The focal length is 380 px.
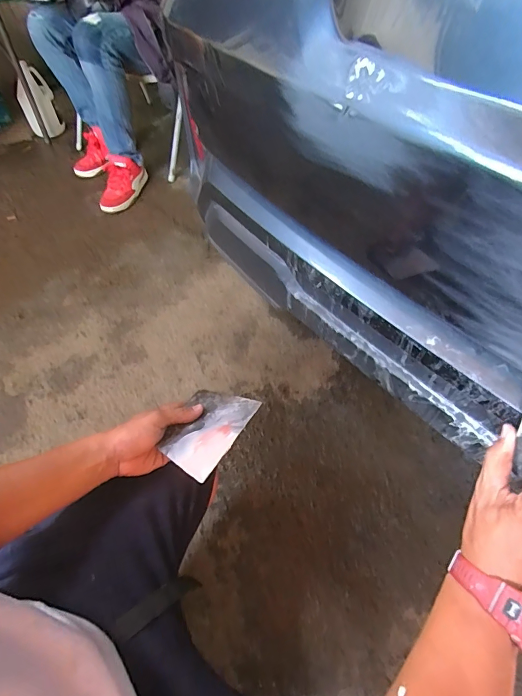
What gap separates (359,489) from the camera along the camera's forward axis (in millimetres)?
873

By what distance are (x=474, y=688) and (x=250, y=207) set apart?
0.552 m

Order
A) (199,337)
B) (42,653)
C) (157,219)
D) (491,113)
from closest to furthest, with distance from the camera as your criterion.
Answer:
1. (491,113)
2. (42,653)
3. (199,337)
4. (157,219)

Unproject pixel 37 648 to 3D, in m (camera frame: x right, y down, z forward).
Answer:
(-0.186, 0.250, 0.318)

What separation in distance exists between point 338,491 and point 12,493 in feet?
2.158

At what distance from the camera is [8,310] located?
3.714 feet

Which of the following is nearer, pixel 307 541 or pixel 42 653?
pixel 42 653

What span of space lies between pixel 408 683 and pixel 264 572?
1.814ft

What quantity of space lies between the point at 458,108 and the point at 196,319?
97.7 centimetres

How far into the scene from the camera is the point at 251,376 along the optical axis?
105.7 cm

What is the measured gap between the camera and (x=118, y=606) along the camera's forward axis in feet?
1.494

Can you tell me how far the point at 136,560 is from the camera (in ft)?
1.588

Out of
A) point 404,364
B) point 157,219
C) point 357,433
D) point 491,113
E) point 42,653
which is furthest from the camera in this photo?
point 157,219

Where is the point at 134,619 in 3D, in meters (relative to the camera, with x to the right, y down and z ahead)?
(-0.149, 0.321, 0.452)

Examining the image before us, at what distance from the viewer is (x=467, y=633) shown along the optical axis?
12.12 inches

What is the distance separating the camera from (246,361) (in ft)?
3.533

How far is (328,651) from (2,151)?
2175 millimetres

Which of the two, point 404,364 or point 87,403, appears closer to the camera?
point 404,364

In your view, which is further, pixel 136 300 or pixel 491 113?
pixel 136 300

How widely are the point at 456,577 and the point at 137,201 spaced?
1570mm

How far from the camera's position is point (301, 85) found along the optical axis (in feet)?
1.114

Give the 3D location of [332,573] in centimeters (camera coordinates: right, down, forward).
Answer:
(14.6, 46.0, 78.2)

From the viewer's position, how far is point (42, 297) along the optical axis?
121.8cm
